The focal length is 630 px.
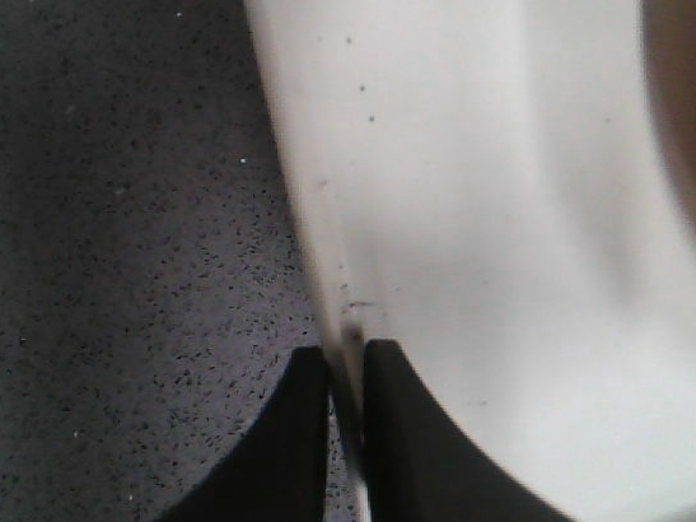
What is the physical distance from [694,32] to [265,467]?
0.125 m

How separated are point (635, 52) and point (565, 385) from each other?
7.2 cm

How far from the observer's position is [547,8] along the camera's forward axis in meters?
0.125

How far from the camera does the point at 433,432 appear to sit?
8.7 cm

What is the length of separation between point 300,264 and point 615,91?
5.87 inches

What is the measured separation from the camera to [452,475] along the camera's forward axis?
7.6 cm

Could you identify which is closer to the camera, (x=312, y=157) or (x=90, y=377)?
(x=312, y=157)

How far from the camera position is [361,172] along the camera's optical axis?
0.127 meters

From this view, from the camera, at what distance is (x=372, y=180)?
12.7 cm

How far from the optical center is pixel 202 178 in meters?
0.251

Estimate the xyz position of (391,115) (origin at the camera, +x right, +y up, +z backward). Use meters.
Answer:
(0.009, 0.029, -0.125)

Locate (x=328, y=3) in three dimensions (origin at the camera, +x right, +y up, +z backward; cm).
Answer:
(-0.4, 5.0, -12.0)

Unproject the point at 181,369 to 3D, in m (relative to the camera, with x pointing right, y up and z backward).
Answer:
(-0.065, -0.042, -0.247)

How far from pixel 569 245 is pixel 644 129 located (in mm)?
29

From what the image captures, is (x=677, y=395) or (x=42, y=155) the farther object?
(x=42, y=155)

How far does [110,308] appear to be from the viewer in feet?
0.799

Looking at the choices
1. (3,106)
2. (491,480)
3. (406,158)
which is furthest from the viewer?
(3,106)

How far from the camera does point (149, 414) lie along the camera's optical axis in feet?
0.803

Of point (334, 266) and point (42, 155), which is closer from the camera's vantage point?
point (334, 266)

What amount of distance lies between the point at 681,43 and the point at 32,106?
0.222 metres

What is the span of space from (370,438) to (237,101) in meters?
0.187

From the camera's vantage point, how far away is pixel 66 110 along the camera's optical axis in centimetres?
24.4

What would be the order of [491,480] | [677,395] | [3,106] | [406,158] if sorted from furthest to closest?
[3,106], [677,395], [406,158], [491,480]
